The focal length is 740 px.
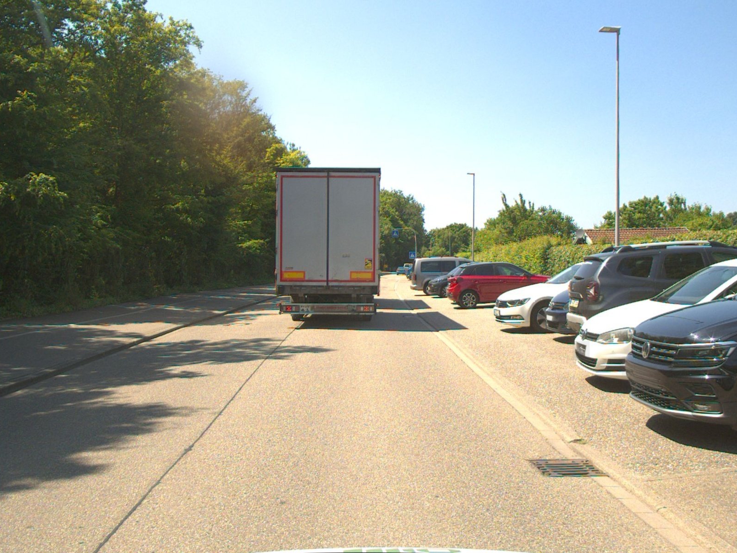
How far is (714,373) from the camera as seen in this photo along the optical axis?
600 centimetres

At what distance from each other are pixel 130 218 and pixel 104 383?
22.4 meters

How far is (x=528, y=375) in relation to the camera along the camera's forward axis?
10.1 meters

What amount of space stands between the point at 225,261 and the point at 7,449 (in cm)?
4495

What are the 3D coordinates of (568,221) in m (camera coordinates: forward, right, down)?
(44.32, 11.88, -3.12)

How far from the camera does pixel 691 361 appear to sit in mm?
6234

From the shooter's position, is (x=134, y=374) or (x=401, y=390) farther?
(x=134, y=374)

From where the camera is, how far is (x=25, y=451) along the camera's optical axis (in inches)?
247

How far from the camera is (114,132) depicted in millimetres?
30700

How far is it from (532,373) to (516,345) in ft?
10.2

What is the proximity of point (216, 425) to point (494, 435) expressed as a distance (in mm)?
2606

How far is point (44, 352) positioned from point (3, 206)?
29.3 ft

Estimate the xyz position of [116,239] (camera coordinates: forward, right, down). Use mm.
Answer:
(29491, -10008, -1397)

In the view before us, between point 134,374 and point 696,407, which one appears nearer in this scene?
point 696,407

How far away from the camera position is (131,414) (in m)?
7.69

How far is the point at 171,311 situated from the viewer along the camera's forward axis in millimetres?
23521

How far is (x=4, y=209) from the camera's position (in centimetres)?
2015

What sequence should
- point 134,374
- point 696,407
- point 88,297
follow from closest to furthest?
point 696,407 < point 134,374 < point 88,297

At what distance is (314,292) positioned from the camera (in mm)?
19698

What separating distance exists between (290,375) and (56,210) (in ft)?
44.5

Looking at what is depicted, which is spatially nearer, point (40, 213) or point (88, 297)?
point (40, 213)

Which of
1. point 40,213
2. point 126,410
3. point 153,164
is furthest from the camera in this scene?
point 153,164

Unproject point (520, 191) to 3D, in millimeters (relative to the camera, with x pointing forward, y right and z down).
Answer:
(58993, 12030, -6439)
